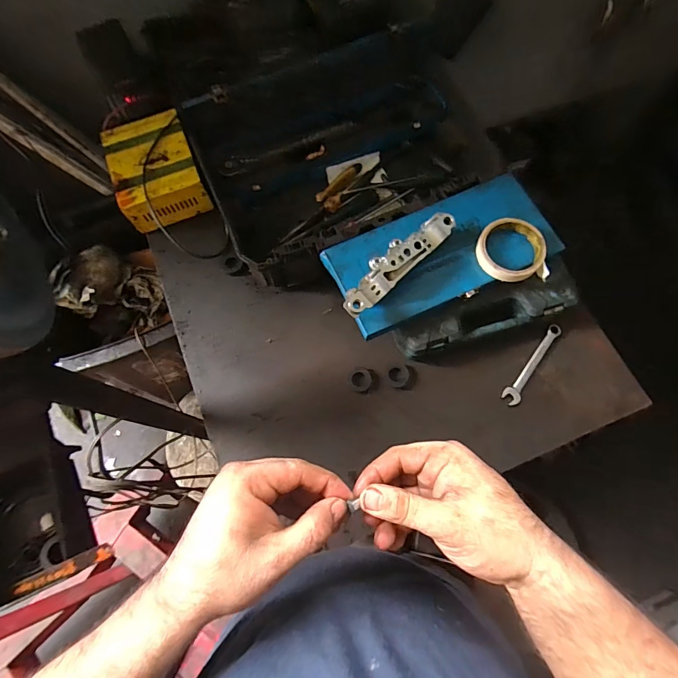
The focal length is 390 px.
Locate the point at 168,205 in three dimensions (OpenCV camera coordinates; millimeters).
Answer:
(-285, -223, 658)

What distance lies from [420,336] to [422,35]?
0.557 metres

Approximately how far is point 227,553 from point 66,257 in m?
1.019

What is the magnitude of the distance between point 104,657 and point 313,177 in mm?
685

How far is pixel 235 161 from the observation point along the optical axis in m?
0.684

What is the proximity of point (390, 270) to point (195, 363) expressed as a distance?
33.9cm

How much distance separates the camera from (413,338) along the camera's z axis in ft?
1.844

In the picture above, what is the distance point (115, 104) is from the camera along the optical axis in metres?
0.750

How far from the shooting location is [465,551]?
0.798 feet

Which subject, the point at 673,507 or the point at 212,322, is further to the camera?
the point at 673,507

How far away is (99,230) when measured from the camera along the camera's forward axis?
1088mm

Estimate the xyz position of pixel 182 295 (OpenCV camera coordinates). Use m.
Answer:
(-0.259, -0.073, 0.650)

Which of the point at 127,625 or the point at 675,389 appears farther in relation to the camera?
the point at 675,389

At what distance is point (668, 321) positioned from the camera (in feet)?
4.783

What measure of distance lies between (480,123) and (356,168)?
29.51 inches

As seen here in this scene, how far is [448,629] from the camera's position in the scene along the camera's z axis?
29.0 cm

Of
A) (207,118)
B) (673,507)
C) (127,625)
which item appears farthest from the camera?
(673,507)

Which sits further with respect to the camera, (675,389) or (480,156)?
(675,389)

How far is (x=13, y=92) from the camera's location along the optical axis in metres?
0.827

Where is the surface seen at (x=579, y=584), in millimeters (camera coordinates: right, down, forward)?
(146, 149, 238)

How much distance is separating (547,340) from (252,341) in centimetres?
46.6

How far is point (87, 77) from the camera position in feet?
2.904

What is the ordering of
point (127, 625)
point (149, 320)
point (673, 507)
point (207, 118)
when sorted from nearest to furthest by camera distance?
point (127, 625) < point (207, 118) < point (149, 320) < point (673, 507)
